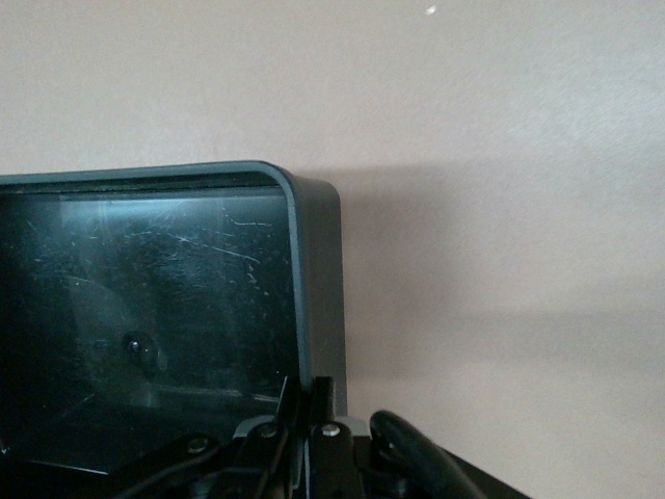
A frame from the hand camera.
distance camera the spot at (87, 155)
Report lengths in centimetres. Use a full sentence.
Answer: The depth of the spot at (87, 155) is 26.2 centimetres.
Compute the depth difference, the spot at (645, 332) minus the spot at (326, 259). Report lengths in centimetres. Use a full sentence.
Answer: From the camera, the spot at (645, 332) is more distant than the spot at (326, 259) by 3.5 centimetres.
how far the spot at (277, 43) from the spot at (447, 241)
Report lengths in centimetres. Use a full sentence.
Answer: The spot at (447, 241) lies at a distance from the spot at (277, 43) of about 14.4 centimetres.
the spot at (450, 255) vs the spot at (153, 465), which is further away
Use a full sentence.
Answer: Depth comparison of the spot at (450, 255) and the spot at (153, 465): the farther is the spot at (450, 255).
